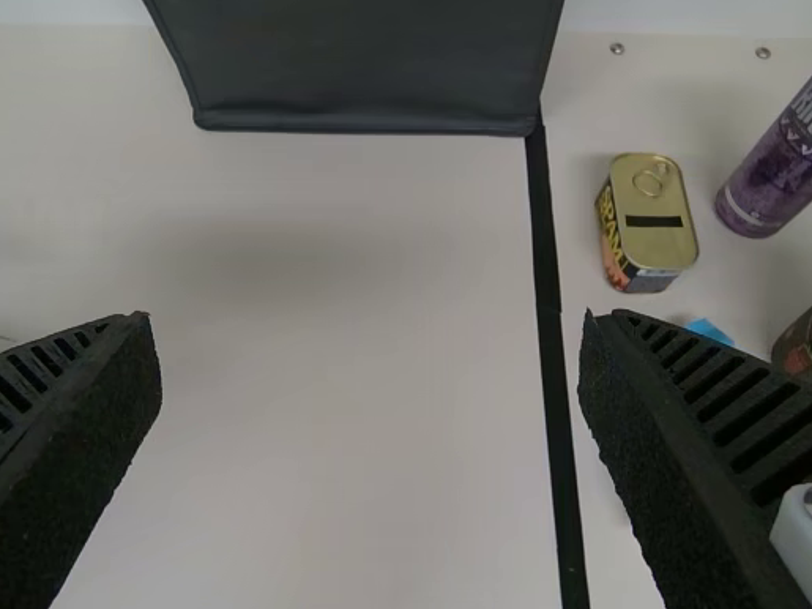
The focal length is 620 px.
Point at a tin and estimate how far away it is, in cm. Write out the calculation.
Location: (650, 235)
Edge pixels: (638, 153), (655, 293)
Span in the image = sqrt((655 - 638)^2 + (293 - 153)^2) = 141 px
Actual span: about 11.0 cm
Depth = focal length * actual span / span in the image = 620 * 11.0 / 141 = 48.4 cm
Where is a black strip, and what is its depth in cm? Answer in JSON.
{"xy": [536, 164], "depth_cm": 53.3}
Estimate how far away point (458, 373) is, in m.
0.453
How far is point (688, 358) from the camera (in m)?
0.094
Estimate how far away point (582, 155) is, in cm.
53.8
